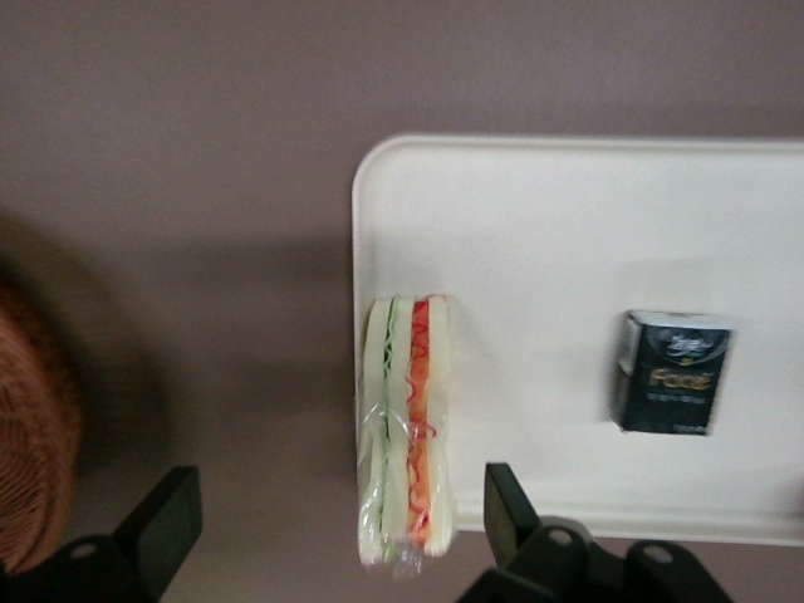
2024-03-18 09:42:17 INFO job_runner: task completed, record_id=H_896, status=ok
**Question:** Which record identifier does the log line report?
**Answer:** The log line reports the record identifier H_896.

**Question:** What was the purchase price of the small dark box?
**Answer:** The purchase price of the box cannot be determined from the photo.

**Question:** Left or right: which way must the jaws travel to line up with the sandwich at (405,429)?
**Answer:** right

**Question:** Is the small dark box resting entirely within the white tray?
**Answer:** Yes, it is.

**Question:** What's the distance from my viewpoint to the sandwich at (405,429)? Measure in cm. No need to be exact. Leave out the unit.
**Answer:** 26

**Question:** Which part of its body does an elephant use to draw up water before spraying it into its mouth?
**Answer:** An elephant uses its trunk to draw up water.

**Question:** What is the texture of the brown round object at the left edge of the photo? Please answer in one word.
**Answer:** Woven

